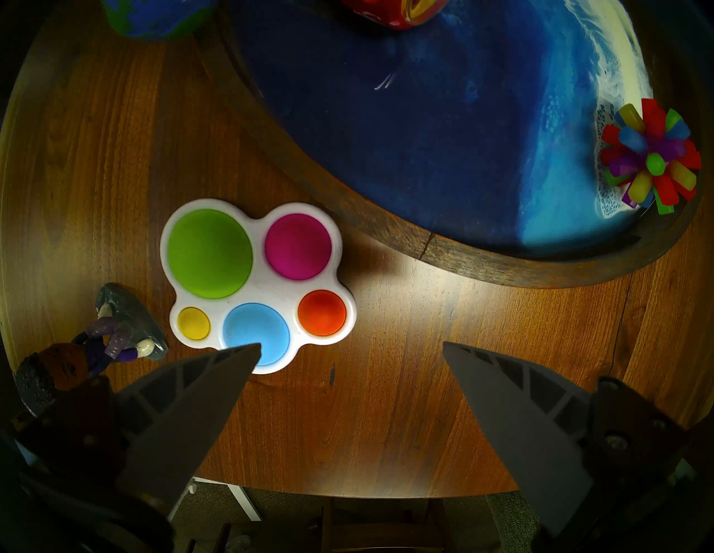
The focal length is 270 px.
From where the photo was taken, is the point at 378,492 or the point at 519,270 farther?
the point at 378,492

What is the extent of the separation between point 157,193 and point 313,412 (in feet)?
0.653

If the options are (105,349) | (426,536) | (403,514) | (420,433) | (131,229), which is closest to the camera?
(105,349)

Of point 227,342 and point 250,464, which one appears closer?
point 227,342

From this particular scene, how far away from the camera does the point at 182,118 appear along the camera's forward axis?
163 millimetres

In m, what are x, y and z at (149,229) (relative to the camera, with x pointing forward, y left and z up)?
(0.177, 0.144, 0.032)

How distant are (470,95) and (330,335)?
17.9 centimetres

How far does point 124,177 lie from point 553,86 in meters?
0.303

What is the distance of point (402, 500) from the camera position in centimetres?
112.5

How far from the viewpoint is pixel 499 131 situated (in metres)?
0.155

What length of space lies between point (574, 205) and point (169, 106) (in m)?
0.284

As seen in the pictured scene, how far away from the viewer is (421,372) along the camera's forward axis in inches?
7.91

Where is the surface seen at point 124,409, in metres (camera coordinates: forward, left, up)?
(0.059, 0.058, -0.035)

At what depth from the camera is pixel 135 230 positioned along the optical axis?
17.7 cm

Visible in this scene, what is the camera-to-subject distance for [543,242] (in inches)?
6.63

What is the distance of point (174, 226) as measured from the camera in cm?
17.1

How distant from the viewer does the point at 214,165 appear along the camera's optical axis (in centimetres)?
17.0

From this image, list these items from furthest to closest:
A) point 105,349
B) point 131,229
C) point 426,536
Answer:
point 426,536 > point 131,229 > point 105,349

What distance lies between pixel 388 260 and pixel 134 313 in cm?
19.0

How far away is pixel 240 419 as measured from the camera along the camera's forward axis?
0.209 m

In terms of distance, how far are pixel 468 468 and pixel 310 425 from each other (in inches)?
6.00

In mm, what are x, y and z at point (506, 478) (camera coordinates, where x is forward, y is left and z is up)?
(228, -153, -201)

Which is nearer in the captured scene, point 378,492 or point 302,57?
point 302,57
